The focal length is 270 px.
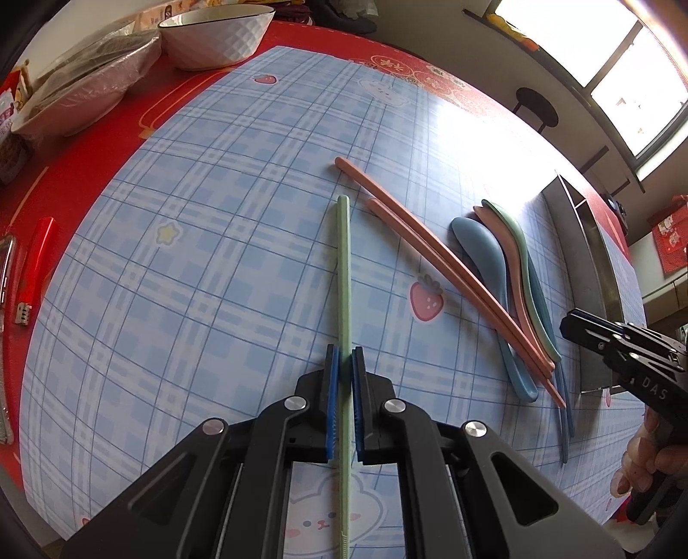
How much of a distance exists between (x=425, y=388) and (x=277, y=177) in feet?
0.52

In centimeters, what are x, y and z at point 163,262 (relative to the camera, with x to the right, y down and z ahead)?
(-9.9, -1.3, 12.3)

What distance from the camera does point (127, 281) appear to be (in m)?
0.11

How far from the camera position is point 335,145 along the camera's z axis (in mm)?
188

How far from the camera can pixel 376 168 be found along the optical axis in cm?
18.8

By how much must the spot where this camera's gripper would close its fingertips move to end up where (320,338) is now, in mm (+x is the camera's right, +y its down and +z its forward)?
(-10, -8, 1)

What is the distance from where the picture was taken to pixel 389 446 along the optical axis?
0.06m

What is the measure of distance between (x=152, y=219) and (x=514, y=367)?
0.25m

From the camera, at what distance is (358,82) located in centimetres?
24.7

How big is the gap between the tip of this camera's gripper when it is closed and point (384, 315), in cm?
3.3

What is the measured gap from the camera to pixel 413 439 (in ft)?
0.20

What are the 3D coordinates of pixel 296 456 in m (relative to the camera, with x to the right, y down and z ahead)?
(-0.013, 0.049, 0.064)

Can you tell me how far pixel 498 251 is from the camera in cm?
16.3

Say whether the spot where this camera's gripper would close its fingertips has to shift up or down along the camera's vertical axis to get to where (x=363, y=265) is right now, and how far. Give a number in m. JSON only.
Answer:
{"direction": "up", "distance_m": 0.046}

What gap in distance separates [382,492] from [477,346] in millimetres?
107

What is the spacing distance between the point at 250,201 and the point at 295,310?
0.07m

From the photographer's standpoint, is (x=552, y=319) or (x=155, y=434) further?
(x=552, y=319)

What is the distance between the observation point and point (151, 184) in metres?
0.14

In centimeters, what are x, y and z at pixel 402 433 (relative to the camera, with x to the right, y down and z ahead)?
(1.7, 4.2, 6.5)

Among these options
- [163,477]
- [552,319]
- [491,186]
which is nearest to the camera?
[163,477]

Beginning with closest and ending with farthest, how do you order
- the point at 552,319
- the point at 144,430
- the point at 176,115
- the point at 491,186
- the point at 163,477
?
the point at 163,477 < the point at 144,430 < the point at 176,115 < the point at 552,319 < the point at 491,186

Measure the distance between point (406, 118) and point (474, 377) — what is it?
25.4 cm

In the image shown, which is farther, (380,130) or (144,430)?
(380,130)

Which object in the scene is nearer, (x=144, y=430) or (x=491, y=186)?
(x=144, y=430)

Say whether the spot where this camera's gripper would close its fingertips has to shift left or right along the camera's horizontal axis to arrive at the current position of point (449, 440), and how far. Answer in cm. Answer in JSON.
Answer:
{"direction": "right", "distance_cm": 3.2}

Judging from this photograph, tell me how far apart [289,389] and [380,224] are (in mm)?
114

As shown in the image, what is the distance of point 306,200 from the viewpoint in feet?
0.53
